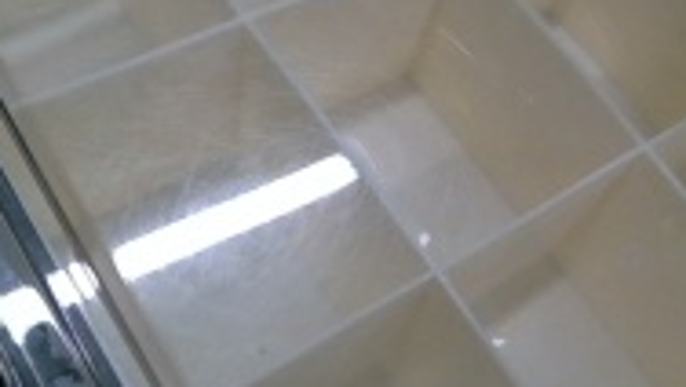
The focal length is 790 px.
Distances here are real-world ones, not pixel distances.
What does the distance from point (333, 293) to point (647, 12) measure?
4.60 inches

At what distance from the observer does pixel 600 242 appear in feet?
0.613

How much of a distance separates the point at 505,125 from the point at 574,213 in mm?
34

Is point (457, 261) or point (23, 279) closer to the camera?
point (23, 279)

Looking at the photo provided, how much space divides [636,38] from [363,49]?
83 millimetres

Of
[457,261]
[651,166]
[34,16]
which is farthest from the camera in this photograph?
[34,16]

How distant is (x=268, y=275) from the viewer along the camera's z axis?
18.2 cm

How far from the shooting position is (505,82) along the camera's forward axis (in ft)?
0.631

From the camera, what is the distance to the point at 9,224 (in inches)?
3.24

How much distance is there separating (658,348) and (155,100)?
5.01 inches

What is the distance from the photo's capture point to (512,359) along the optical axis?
0.608ft

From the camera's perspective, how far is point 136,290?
0.174m

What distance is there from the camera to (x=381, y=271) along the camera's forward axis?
187mm

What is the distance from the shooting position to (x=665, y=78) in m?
0.223

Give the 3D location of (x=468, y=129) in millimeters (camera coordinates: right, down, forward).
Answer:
(33, -16, 210)

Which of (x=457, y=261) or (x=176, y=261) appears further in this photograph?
(x=176, y=261)

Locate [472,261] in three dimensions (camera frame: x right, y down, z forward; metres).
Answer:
(0.024, 0.013, 0.149)

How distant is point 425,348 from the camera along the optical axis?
6.09 inches

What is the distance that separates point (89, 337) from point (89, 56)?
0.463 ft

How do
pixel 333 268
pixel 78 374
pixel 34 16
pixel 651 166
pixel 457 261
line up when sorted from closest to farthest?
pixel 78 374 → pixel 457 261 → pixel 651 166 → pixel 333 268 → pixel 34 16

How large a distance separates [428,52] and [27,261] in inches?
5.84

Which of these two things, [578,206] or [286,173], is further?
[286,173]

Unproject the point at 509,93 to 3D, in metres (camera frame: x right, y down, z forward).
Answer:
(0.040, -0.023, 0.193)
